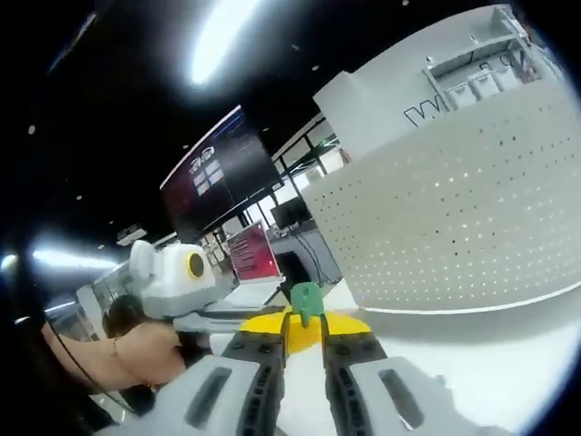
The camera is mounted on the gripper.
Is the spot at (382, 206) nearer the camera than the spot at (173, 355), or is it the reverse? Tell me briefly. Going with the spot at (173, 355).
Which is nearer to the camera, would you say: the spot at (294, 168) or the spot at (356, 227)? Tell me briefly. The spot at (356, 227), it seems.
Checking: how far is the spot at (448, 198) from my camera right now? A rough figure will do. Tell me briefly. 23 cm from the camera.
